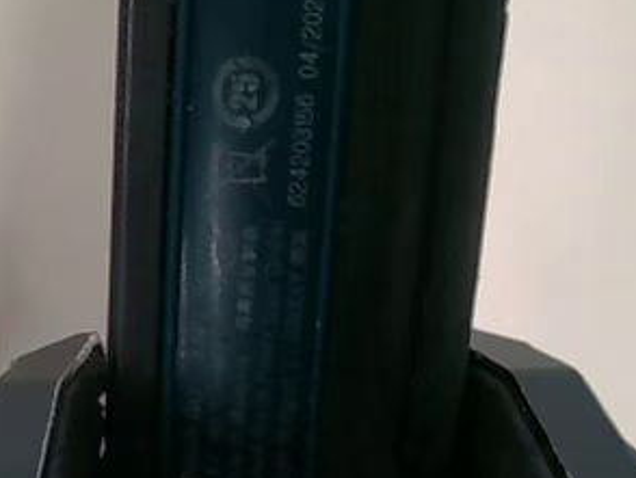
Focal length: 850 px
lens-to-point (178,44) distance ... 7.0 cm
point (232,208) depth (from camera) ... 7.1 cm
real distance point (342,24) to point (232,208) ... 1.7 cm
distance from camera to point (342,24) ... 6.9 cm
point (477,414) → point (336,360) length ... 1.7 cm
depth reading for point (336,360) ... 7.2 cm
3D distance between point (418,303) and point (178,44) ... 3.0 cm
